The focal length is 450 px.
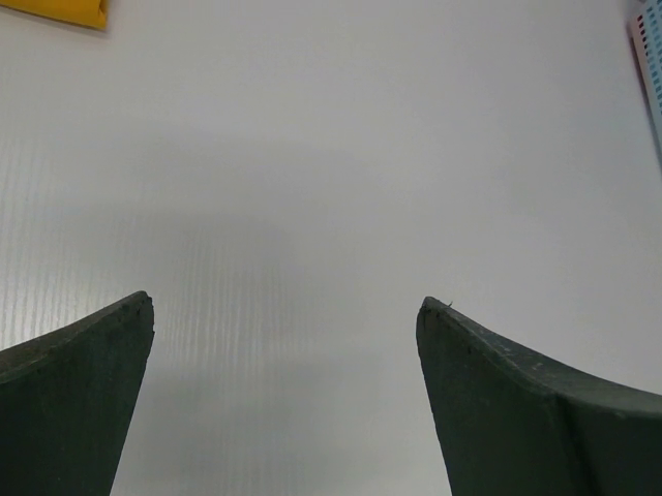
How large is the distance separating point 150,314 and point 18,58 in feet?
0.76

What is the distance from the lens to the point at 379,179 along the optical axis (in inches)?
14.43

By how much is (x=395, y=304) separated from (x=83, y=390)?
0.27 meters

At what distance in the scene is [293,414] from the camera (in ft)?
0.94

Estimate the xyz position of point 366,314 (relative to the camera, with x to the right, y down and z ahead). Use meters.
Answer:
(0.025, 0.049, 0.330)

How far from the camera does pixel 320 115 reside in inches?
14.01

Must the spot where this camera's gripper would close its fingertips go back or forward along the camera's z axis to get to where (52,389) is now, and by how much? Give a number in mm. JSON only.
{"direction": "back", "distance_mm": 64}

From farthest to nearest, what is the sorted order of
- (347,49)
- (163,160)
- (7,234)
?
1. (347,49)
2. (163,160)
3. (7,234)

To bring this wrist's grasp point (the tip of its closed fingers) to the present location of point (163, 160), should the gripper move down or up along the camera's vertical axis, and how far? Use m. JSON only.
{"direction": "up", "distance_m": 0.077}

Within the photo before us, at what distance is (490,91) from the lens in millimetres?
458

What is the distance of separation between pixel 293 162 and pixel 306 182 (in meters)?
0.02

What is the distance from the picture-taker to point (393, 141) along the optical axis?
0.38 metres

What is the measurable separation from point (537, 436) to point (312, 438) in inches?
9.40

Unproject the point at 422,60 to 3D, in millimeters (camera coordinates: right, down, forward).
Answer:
(85, -176, 424)

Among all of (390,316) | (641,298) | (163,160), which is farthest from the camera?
(641,298)

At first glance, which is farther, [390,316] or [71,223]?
[390,316]

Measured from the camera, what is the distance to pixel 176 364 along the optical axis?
0.863ft

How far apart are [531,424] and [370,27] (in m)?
0.40

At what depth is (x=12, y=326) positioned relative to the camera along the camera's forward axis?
23.0cm

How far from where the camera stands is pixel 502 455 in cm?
8.8

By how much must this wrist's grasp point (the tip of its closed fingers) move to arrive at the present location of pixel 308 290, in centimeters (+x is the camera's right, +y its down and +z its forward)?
(0.0, 1.2, 16.5)

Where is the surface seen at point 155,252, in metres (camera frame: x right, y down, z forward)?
(-0.110, 0.003, 0.273)

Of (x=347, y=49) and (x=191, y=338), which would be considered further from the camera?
(x=347, y=49)

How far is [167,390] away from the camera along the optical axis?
257 mm

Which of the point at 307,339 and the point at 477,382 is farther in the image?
the point at 307,339

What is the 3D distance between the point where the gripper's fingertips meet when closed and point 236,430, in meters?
0.16

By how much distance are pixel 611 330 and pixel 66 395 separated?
0.49 meters
